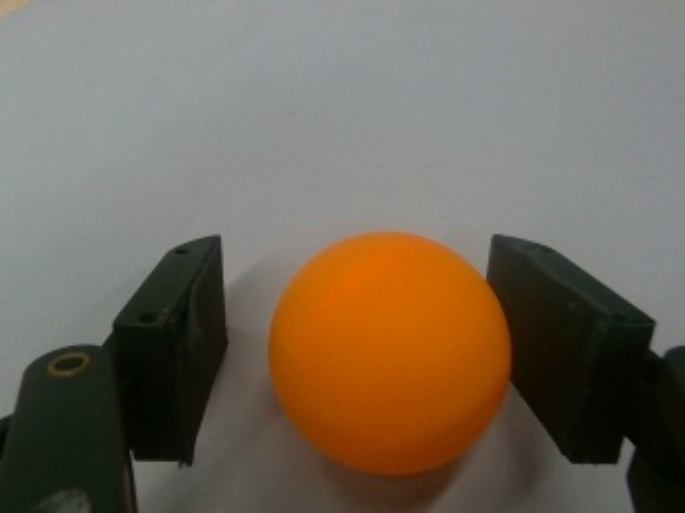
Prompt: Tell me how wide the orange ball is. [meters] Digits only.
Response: 0.038

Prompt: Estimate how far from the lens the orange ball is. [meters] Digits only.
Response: 0.072

